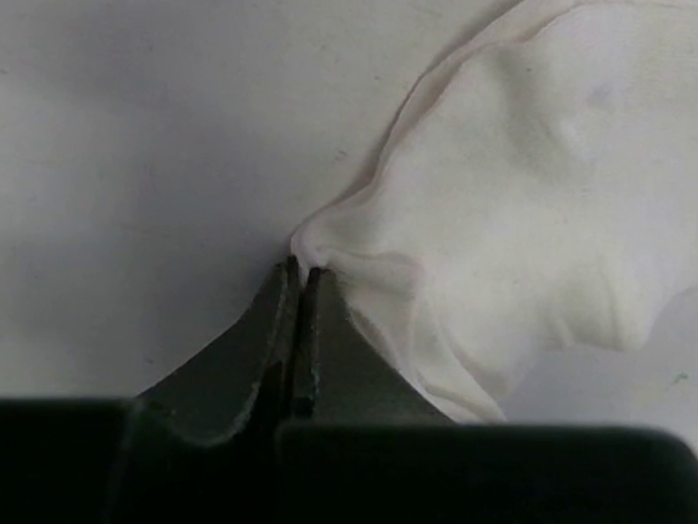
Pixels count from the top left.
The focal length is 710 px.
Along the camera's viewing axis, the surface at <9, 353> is 133 mm out.
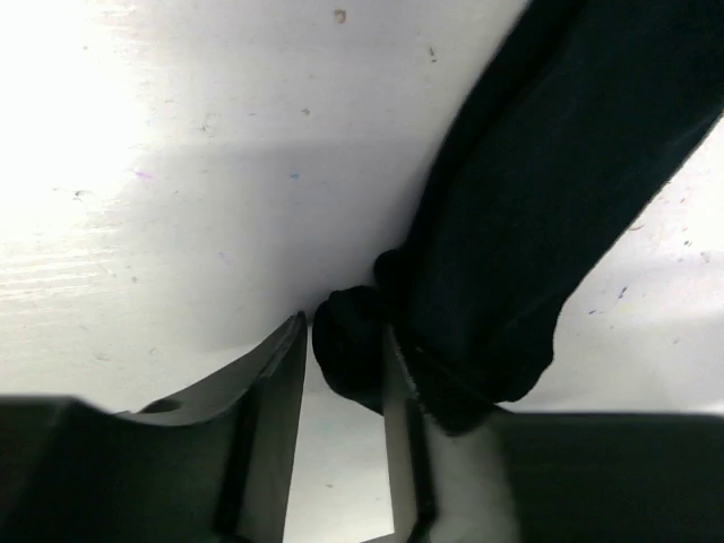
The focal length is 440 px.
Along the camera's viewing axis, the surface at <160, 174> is 109 mm out.
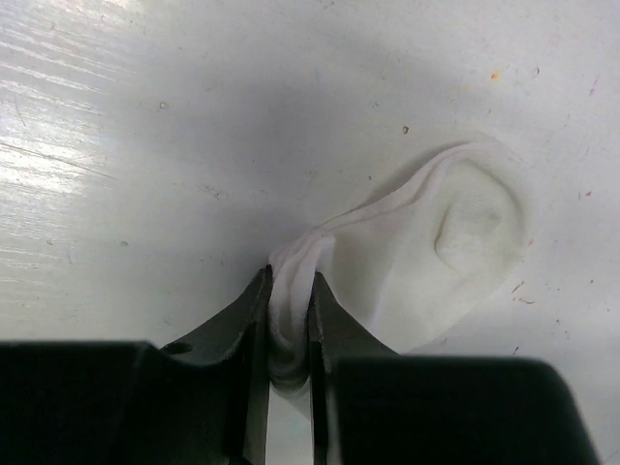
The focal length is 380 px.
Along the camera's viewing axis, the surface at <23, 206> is 115 mm out.
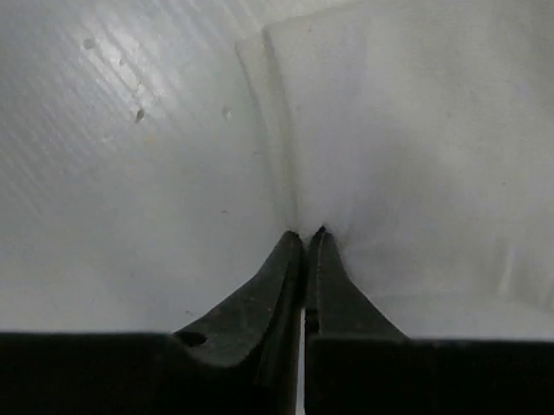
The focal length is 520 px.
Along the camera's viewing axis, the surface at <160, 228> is 154 mm out.
